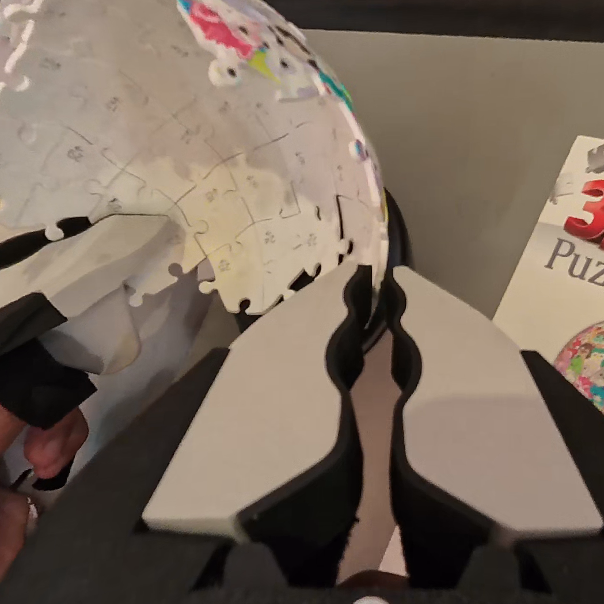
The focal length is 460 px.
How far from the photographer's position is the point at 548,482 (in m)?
0.063

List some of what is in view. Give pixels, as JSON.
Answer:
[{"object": "stand", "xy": [396, 234]}]

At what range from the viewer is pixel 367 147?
0.117 meters

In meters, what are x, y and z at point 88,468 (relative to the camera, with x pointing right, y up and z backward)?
(-0.031, -0.025, -0.076)

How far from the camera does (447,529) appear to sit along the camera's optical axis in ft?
0.214

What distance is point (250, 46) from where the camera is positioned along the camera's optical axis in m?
0.105

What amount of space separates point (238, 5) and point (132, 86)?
0.068 metres

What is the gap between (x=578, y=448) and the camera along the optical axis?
0.067 metres

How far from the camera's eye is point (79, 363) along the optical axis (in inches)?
7.96

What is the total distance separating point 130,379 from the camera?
0.881ft

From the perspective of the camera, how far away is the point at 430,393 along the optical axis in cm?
8.1

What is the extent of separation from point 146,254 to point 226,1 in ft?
0.358

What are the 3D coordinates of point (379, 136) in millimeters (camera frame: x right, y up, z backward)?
(34, 69, -190)
